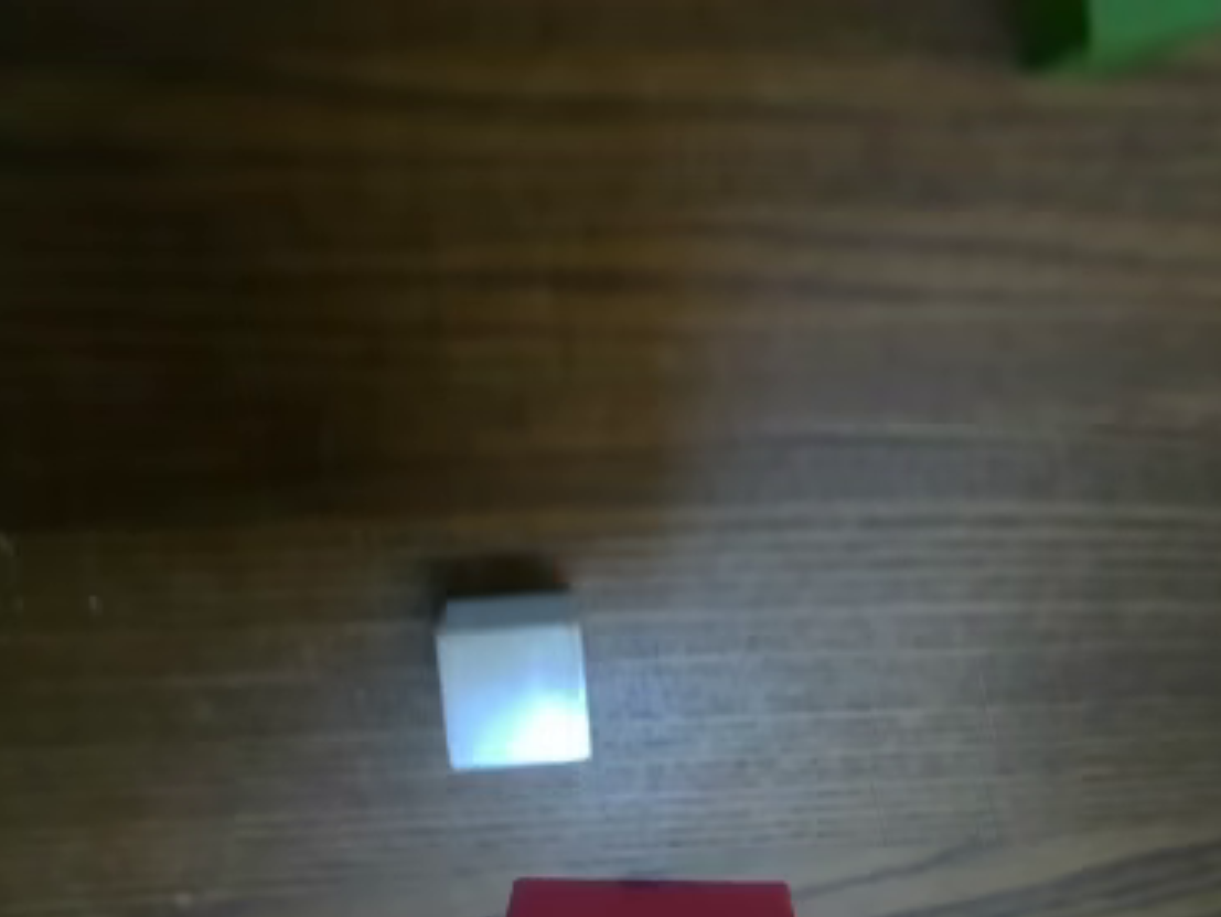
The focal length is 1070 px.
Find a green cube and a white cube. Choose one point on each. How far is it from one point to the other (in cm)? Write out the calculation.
Green cube: at (1067, 51), depth ≈ 19.0 cm
White cube: at (507, 633), depth ≈ 19.2 cm
Difference in the image plane ≈ 14.4 cm
Depth difference = 19.2 − 19.0 = 0.2 cm
Straight-line distance = √(difference in the image plane² + depth difference²) = √(14.4² + 0.2²) = 14.4 cm
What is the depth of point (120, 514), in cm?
20.6
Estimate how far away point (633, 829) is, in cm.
22.9
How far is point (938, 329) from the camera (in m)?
0.21
